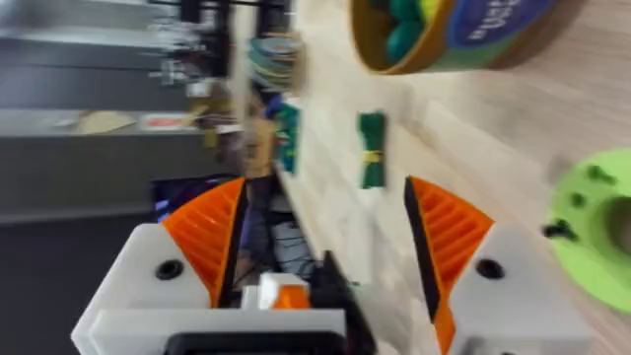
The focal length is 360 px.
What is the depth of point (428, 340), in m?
0.387
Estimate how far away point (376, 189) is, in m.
0.486
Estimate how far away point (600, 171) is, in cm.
20.4
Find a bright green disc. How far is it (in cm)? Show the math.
Pixel: (593, 191)
Edge pixels: (589, 159), (589, 292)
Size in the image = 292 - 159 = 133 px
Physical size ≈ 7.7 cm
Depth = focal length × physical size / size in the image = 360 × 7.7 / 133 = 20.8 cm
